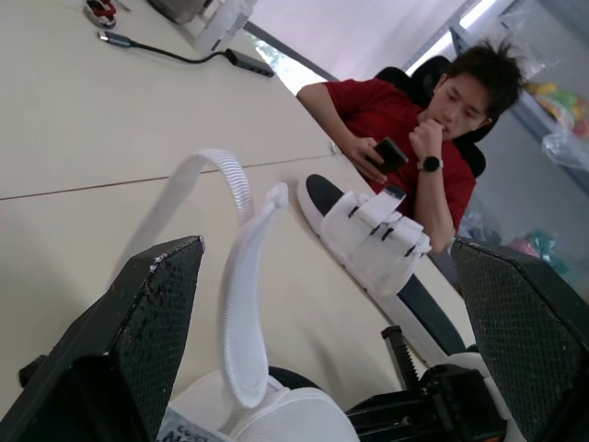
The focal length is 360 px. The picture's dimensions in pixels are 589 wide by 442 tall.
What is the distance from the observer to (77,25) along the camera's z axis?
32.1cm

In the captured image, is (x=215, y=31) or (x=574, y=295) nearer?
(x=574, y=295)

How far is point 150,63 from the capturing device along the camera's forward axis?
1.225 ft

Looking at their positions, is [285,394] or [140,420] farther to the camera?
[285,394]

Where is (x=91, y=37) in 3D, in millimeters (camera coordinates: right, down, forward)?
(-186, -169, 325)

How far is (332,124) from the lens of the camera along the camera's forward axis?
3.144 ft

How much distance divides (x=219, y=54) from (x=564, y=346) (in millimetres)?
552

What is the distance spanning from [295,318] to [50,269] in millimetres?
165

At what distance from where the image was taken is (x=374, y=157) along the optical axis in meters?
0.88

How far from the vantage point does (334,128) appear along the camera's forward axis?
95.4cm

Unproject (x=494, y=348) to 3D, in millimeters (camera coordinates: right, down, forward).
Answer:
(44, 28, 80)

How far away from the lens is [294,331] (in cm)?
26.6

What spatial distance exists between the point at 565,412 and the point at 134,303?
0.251ft

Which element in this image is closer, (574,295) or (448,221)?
(574,295)

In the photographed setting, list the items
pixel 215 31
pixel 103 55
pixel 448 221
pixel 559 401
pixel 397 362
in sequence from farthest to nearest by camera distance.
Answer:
pixel 448 221
pixel 215 31
pixel 103 55
pixel 397 362
pixel 559 401

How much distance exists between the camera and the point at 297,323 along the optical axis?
273 mm

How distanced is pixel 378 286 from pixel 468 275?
28.7 centimetres

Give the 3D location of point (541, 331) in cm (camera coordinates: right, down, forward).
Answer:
(4.5, 2.0, 6.6)

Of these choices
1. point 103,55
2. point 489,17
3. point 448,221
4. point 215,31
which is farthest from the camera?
point 489,17

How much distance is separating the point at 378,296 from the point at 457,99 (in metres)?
0.76

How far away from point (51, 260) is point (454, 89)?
999 mm

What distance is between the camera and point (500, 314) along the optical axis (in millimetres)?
78

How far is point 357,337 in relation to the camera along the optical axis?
31.8 centimetres
